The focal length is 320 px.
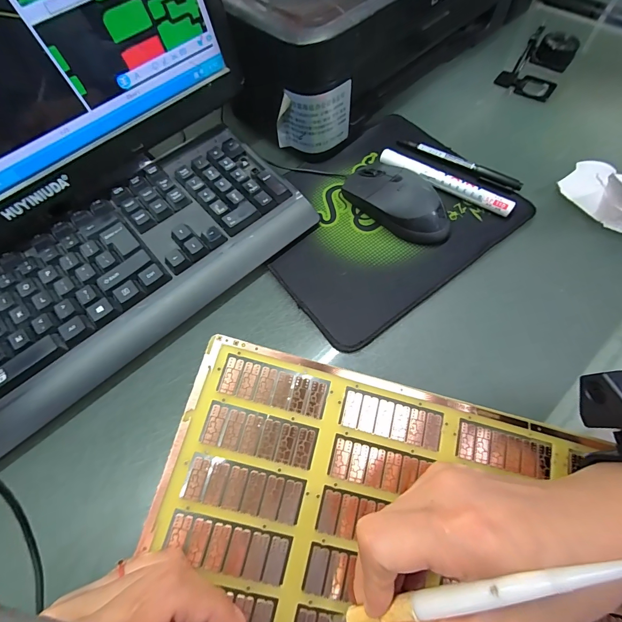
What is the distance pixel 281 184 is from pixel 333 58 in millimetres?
114

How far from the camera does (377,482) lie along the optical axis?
0.651ft

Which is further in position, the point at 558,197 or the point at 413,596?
the point at 558,197

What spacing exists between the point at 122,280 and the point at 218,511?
200 mm

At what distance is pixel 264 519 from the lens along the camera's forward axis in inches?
7.26

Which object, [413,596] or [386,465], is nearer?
[413,596]

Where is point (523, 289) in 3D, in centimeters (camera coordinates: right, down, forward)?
(18.8, -1.9, 28.2)

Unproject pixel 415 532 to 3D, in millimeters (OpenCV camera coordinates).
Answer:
(45, 96, 138)

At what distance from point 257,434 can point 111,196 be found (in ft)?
0.881

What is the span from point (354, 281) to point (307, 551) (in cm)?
20.1

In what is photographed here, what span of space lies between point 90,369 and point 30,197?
0.149 metres

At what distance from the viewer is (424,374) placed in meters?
0.256

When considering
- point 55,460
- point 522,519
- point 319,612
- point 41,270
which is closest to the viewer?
point 522,519

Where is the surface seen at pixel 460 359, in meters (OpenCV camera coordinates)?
(0.123, 0.040, 0.262)

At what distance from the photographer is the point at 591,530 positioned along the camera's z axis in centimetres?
13.9

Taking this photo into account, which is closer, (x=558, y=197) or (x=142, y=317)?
(x=142, y=317)

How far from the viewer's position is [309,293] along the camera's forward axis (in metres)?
0.289

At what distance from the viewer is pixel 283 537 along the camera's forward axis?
18.4 cm

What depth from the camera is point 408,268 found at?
29.5cm

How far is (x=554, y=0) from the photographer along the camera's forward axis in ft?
2.313

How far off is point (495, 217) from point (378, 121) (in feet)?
0.591

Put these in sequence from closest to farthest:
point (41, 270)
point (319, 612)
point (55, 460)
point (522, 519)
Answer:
point (522, 519), point (319, 612), point (55, 460), point (41, 270)

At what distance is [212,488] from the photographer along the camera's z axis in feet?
0.605
